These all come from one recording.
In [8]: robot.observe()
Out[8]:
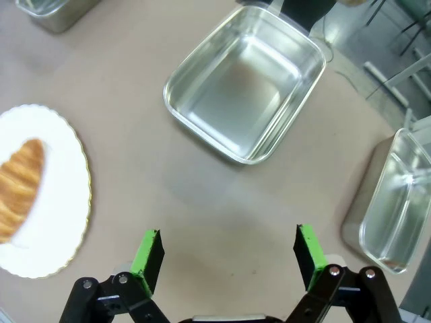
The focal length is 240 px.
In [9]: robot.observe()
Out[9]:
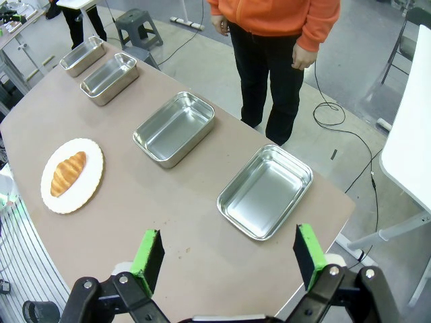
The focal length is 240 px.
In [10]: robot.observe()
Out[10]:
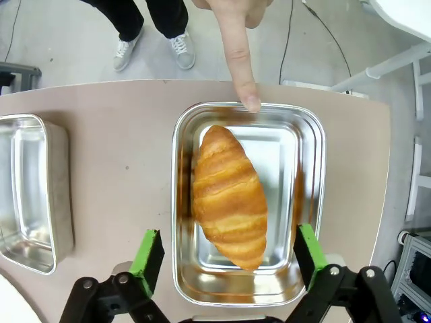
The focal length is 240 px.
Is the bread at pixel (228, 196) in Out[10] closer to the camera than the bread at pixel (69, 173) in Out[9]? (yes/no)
yes
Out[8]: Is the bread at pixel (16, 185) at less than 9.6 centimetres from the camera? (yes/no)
no
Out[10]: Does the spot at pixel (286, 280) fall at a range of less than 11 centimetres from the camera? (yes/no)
no
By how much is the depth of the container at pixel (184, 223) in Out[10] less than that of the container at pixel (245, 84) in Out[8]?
8.0 centimetres
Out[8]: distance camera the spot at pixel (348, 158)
30.5 centimetres
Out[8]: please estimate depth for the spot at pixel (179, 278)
25.8 centimetres
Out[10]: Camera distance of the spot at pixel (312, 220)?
20.3 centimetres
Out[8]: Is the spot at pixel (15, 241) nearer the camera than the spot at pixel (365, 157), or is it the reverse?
the spot at pixel (15, 241)
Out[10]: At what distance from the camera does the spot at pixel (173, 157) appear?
19.6 centimetres
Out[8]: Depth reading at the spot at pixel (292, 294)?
27.0 centimetres
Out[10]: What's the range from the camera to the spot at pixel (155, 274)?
12.7 centimetres
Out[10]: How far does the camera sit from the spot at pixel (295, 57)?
105.0 centimetres
